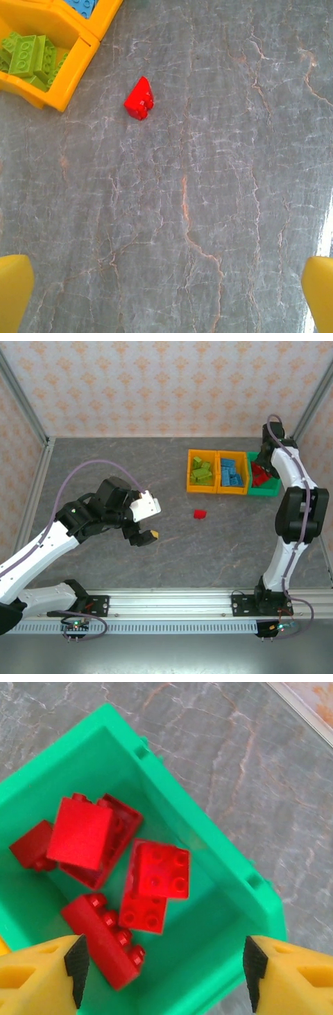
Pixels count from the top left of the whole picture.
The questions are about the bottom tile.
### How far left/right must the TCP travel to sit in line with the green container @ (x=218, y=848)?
Right 27 mm.

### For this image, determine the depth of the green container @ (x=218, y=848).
139 mm.

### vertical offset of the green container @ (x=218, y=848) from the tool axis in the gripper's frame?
Up 11 mm.

